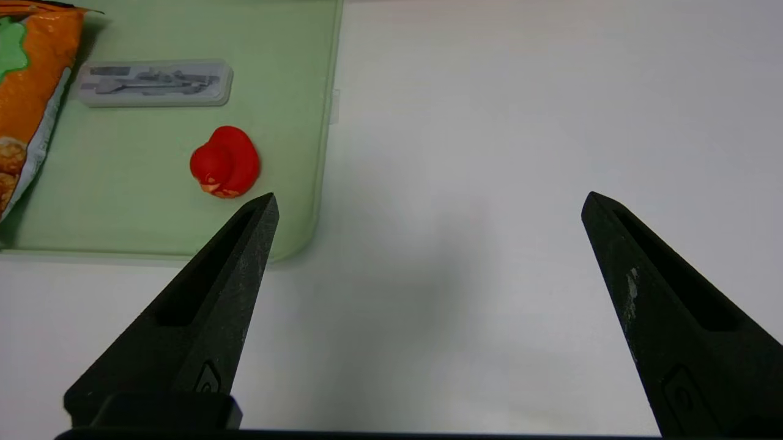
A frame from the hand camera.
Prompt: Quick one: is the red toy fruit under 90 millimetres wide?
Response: yes

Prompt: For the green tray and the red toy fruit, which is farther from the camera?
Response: green tray

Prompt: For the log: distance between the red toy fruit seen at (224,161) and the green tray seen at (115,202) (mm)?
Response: 111

